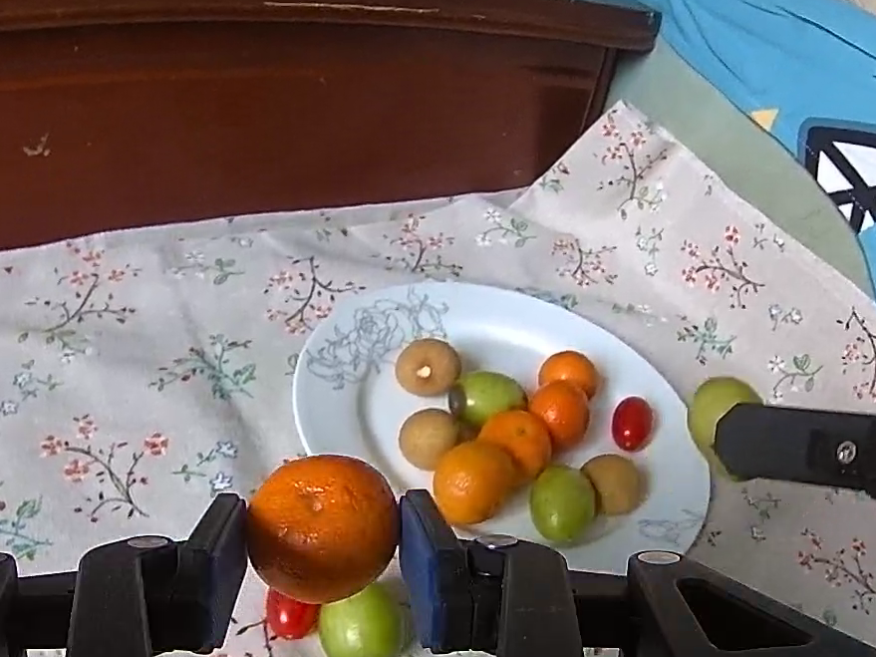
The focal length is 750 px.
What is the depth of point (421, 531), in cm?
12.4
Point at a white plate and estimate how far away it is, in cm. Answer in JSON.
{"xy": [527, 316], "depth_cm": 40.9}
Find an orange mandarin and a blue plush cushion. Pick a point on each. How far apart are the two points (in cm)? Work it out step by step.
Orange mandarin: at (323, 525), depth ≈ 14.2 cm
Blue plush cushion: at (856, 92), depth ≈ 32.6 cm
Gap across the image ≈ 34.3 cm
Depth gap = 32.6 - 14.2 = 18.4 cm
Straight-line distance = sqrt(gap across the image^2 + depth gap^2) = sqrt(34.3^2 + 18.4^2) = 38.9 cm
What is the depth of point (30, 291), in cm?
37.2
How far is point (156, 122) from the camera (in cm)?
37.9
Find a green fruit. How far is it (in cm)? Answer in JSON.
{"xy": [363, 625], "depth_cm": 23.3}
